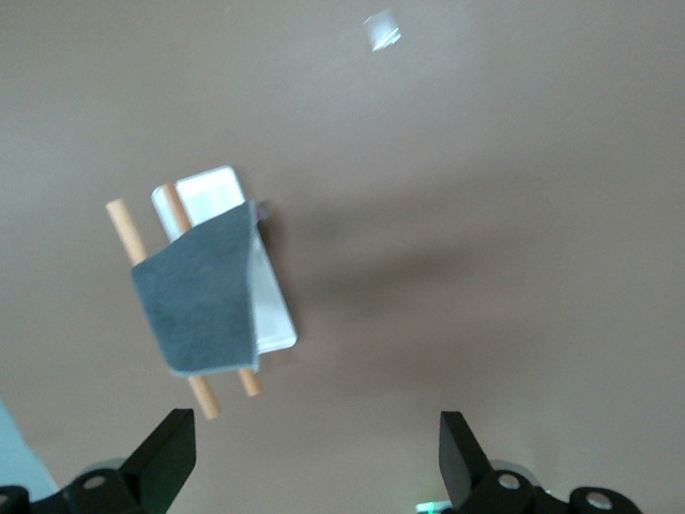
distance from camera to pixel (426, 334): 530 millimetres
d(pixel (272, 242), pixel (426, 334)): 227 millimetres
depth difference (pixel (82, 421) farther than pixel (450, 62)): 212 millimetres
pixel (216, 288) depth (from camera): 413 millimetres
